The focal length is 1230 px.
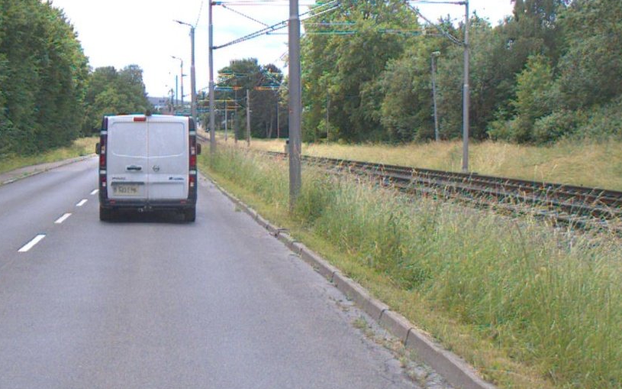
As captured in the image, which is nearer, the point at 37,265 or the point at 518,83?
the point at 37,265

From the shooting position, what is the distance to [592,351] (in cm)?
785

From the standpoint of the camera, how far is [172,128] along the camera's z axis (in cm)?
2211

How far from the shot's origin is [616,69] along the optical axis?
76.4 meters

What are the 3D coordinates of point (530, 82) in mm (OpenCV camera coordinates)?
(13719, -6694, 78782)

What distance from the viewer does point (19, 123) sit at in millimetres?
77074

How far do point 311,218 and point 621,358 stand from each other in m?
13.4

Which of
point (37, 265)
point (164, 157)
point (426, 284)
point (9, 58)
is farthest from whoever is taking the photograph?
point (9, 58)

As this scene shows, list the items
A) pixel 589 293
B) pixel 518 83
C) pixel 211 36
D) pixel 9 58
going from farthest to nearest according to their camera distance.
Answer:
pixel 518 83
pixel 9 58
pixel 211 36
pixel 589 293

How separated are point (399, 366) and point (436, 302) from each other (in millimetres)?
2806

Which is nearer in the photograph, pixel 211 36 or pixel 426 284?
pixel 426 284

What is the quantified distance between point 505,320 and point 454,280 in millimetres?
1451

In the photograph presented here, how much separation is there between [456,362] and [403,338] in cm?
123

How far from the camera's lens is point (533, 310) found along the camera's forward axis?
29.8ft

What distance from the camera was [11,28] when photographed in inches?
2929

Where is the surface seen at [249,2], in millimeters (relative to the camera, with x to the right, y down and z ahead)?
(-2790, -8263, 55546)

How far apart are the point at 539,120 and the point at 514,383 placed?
227 ft

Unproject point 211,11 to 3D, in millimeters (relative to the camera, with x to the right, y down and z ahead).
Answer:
(-4460, -7774, 54733)

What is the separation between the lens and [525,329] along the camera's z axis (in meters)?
9.46

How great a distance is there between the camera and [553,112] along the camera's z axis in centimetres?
7537

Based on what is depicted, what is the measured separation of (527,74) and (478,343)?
71.6 m

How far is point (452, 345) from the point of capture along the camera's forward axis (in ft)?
29.5

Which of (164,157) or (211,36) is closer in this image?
(164,157)
